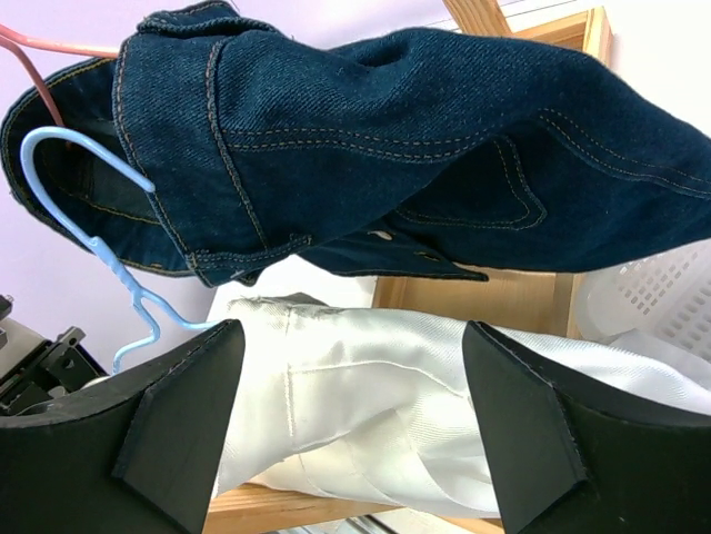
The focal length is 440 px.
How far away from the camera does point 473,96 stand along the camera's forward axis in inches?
4.90

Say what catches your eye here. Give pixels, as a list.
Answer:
- blue hanger (109, 257)

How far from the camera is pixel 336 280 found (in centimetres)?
67.9

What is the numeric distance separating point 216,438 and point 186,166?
0.091 m

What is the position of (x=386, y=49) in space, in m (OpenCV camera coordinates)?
(0.010, -0.068, 0.137)

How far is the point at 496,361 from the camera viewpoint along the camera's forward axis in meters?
0.109

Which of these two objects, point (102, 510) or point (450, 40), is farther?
point (450, 40)

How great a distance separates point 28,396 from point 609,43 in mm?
644

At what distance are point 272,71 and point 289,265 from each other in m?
0.639

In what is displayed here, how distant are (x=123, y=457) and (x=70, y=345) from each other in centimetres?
29.9

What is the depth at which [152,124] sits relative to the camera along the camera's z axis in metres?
0.144

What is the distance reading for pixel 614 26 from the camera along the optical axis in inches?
20.13

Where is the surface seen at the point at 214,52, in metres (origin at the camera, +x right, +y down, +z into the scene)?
(-0.044, -0.067, 0.137)

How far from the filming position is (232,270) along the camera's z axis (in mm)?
196

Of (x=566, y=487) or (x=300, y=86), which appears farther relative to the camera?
(x=300, y=86)

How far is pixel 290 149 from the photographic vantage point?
0.145 m

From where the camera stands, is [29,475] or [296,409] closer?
[29,475]

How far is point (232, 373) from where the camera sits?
5.36 inches
